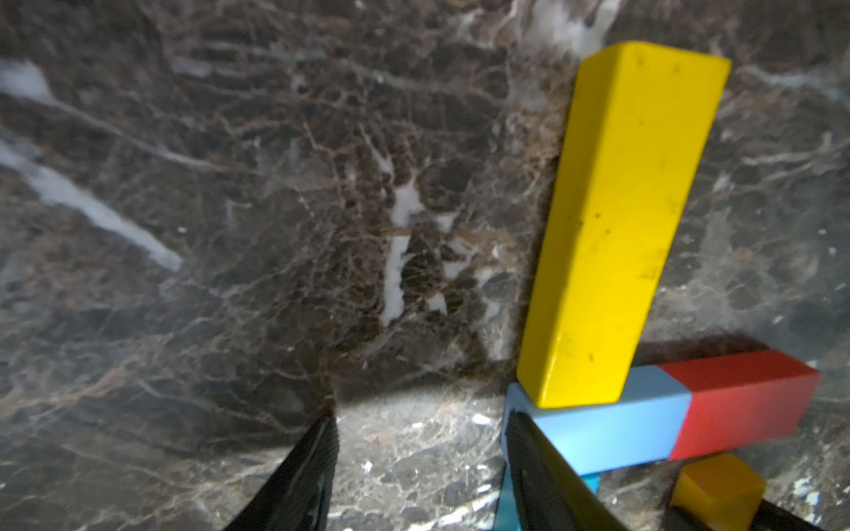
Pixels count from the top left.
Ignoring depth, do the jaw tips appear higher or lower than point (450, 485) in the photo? Higher
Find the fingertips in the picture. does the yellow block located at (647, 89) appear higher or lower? Higher
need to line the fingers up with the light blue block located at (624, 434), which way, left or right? Right
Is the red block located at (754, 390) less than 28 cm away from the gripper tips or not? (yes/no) Yes
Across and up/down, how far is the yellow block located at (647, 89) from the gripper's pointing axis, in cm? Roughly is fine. Right: 5 cm, up: 9 cm
